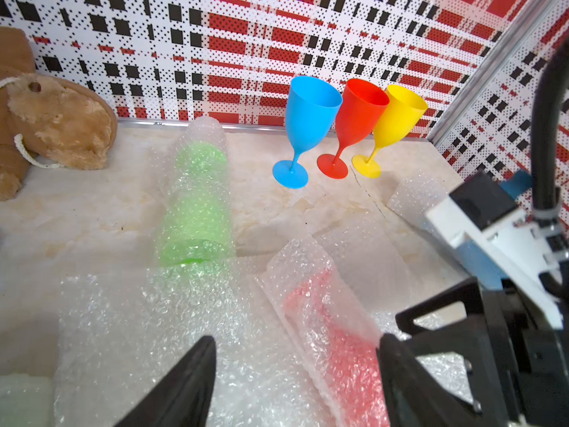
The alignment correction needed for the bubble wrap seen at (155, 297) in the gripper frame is 4.9 in left and 2.9 in down.
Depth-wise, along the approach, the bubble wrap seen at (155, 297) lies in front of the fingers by 3.8 in.
